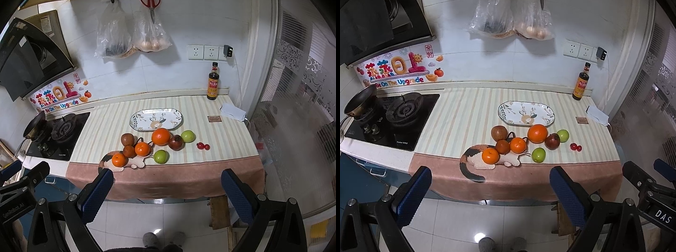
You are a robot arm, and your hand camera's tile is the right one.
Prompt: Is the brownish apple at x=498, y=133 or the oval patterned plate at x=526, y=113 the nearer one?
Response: brownish apple

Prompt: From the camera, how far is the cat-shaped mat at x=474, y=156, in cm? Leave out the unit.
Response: 55.5

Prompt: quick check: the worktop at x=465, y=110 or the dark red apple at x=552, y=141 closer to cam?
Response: dark red apple

